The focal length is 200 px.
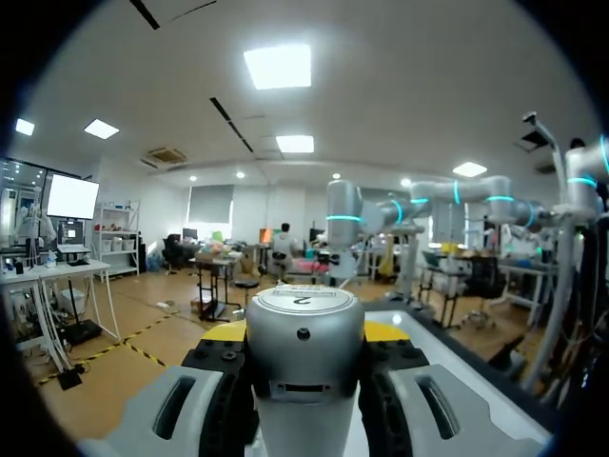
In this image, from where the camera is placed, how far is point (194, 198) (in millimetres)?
4928

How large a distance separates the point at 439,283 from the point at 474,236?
1.989 m

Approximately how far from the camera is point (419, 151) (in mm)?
3060

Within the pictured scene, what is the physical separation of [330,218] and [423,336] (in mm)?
468

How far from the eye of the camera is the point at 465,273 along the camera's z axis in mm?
1717

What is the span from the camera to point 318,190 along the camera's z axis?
4.919 metres

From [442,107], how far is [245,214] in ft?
15.405

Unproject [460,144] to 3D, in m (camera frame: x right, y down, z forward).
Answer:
(2.510, -1.514, 2.403)

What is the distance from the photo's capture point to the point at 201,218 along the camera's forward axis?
4907 millimetres

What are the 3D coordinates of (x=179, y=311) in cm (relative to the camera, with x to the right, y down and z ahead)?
(-170.5, 100.7, 211.9)

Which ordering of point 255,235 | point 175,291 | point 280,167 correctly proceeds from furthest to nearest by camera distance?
point 255,235 > point 280,167 > point 175,291

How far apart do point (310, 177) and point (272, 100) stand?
9.317 feet

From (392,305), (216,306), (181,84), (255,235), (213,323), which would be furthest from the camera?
(255,235)

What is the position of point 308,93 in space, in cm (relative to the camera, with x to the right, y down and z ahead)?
(-0.4, -161.0, 189.0)

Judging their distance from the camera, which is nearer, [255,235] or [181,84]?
[181,84]

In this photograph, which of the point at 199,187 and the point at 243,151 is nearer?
the point at 243,151

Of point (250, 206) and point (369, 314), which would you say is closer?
point (369, 314)

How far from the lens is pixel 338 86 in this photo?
172.9 centimetres

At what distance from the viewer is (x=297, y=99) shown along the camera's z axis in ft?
6.600

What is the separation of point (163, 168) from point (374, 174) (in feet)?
16.836

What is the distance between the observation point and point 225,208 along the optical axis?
4912mm

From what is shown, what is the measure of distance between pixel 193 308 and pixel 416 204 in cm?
279.4

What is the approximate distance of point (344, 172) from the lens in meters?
4.400
